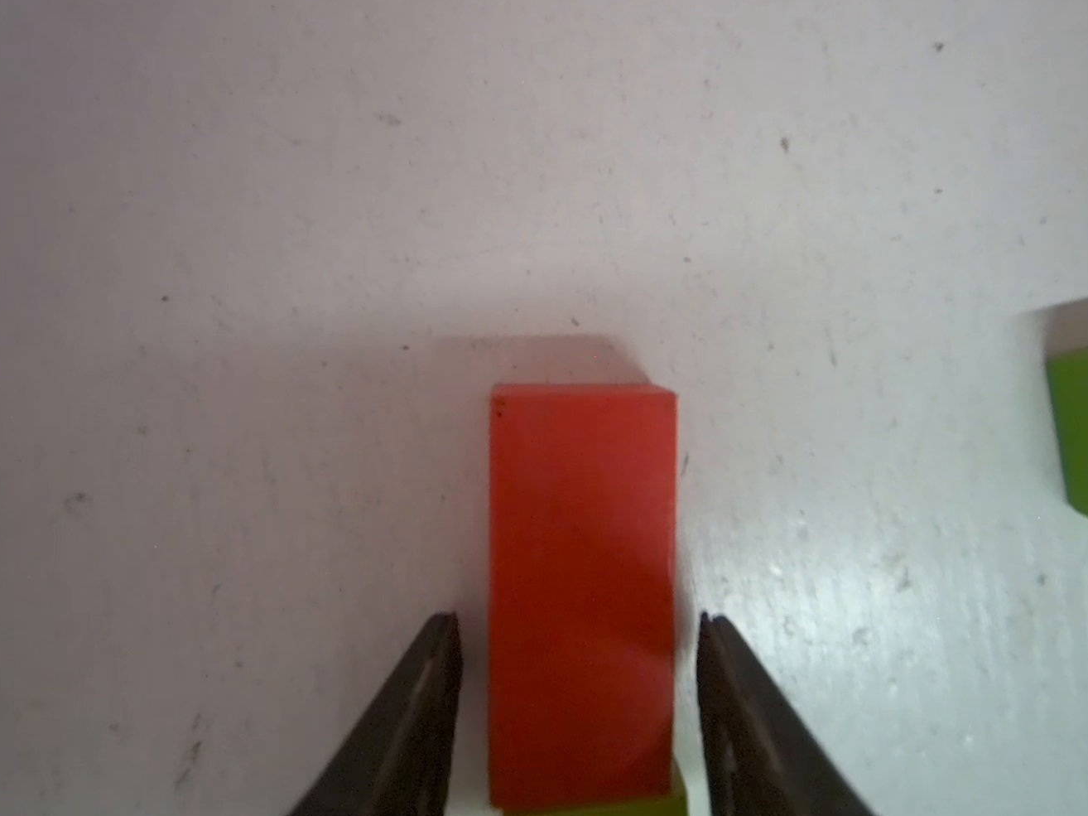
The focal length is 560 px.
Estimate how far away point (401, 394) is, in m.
0.096
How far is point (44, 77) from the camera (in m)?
0.089
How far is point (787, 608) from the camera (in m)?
0.103
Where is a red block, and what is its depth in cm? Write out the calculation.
Location: (580, 534)
Edges: (488, 613), (674, 610)
Span in the image = sqrt((674 - 488)**2 + (613 - 610)**2) = 186 px
True span ~ 2.9 cm
Distance = focal length * true span / span in the image = 560 * 2.9 / 186 = 8.7 cm
